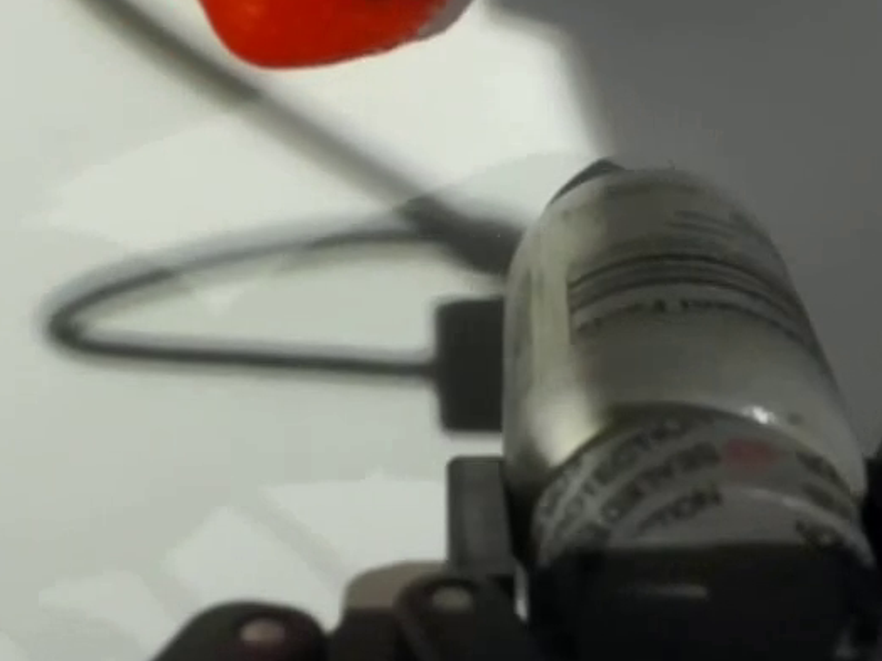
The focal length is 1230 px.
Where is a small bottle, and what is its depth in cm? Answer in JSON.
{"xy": [682, 439], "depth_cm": 13.1}
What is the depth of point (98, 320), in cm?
24.5
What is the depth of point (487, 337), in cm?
24.1
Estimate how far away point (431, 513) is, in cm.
26.4
